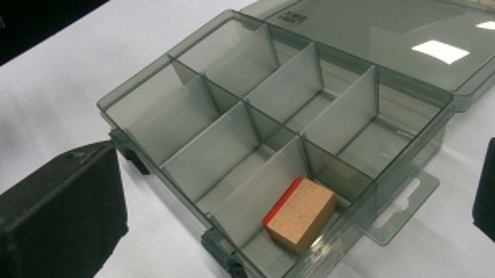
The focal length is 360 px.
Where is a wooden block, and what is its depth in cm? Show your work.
Position in the image: (299, 215)
Endpoints: (279, 242), (322, 186)
Span in pixels = √((322 − 279)² + (242 − 186)²) = 71 px
True span ≈ 3.7 cm
Distance = focal length × true span / span in pixels = 360 × 3.7 / 71 = 18.8 cm
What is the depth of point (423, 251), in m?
0.176
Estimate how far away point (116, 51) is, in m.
0.379
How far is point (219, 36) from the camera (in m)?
0.290
